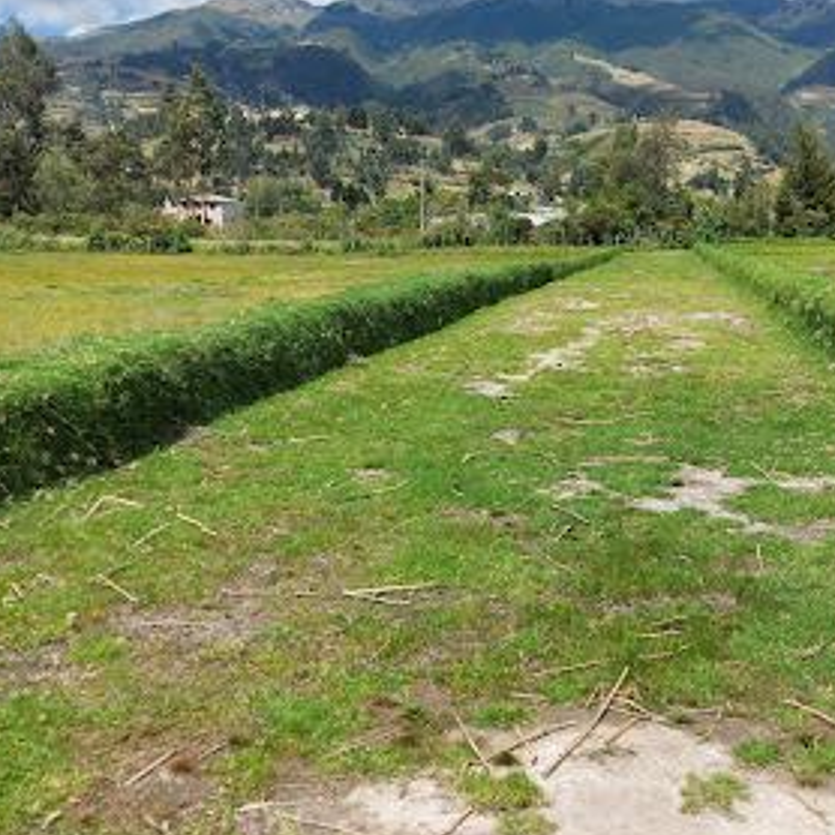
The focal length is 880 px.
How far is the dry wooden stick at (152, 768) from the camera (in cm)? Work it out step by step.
Endpoints: (122, 788), (176, 750)
Real span ≈ 33.0 cm
Span in the image = sqrt((176 - 122)^2 + (788 - 750)^2) = 66 px
Depth = focal length * real span / span in the image = 880 * 33.0 / 66 = 440.0 cm
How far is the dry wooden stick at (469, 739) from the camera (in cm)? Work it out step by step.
Endpoints: (451, 711), (493, 773)
Real span ≈ 38.8 cm
Span in the image = sqrt((493 - 451)^2 + (773 - 711)^2) = 75 px
Depth = focal length * real span / span in the image = 880 * 38.8 / 75 = 455.3 cm
